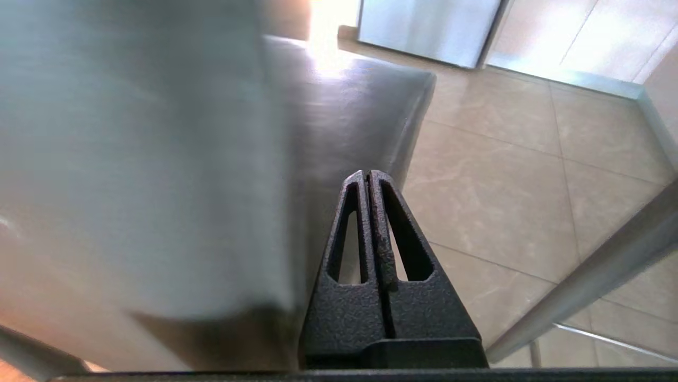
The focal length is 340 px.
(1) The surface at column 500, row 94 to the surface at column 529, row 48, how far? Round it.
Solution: approx 29 centimeters
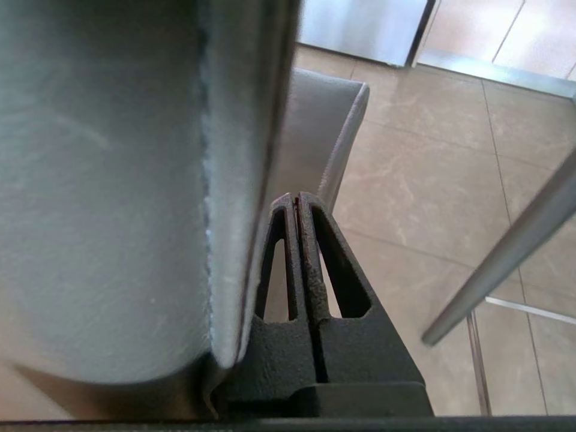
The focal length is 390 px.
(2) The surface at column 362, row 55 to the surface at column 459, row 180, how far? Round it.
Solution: approx 89 centimeters
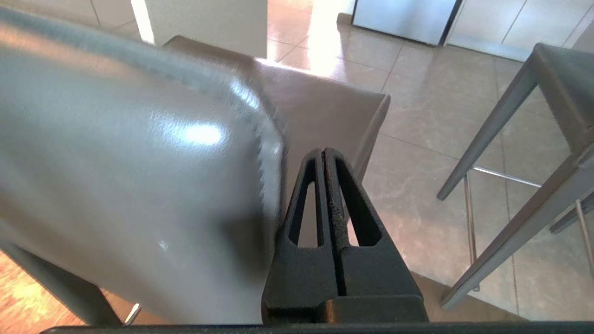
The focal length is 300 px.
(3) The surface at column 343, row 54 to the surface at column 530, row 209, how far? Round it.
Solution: approx 159 centimeters
